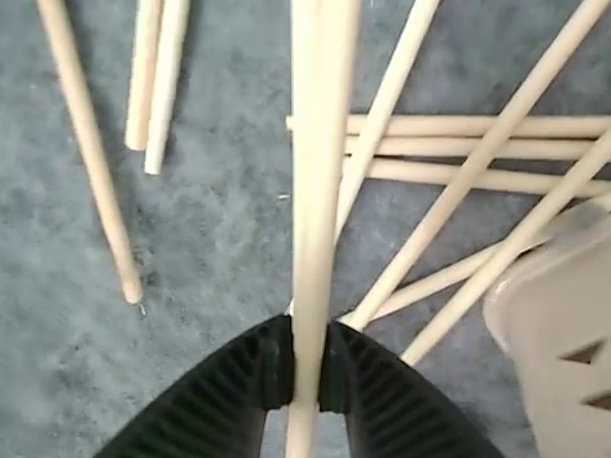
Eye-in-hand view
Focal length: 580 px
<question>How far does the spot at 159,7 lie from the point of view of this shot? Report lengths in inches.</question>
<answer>6.3 in.</answer>
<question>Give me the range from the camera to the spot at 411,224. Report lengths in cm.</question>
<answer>17.8 cm.</answer>
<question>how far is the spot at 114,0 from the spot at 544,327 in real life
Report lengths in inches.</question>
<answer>5.7 in.</answer>
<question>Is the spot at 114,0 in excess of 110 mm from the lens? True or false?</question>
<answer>True.</answer>
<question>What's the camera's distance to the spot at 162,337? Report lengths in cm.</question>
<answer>20.1 cm.</answer>
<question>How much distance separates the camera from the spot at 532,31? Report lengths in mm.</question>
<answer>154 mm.</answer>
